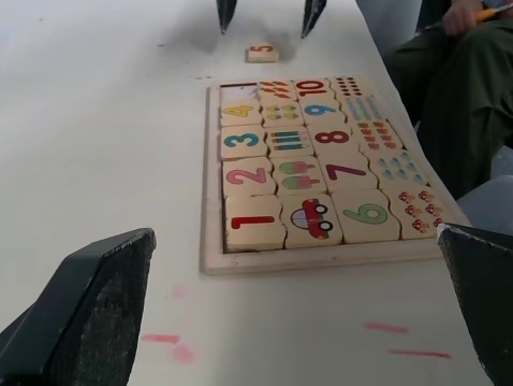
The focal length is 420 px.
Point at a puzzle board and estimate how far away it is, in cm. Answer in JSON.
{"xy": [320, 180], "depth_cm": 23.4}
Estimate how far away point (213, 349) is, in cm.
16.1
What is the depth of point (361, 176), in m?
0.23
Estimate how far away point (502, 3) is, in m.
0.99
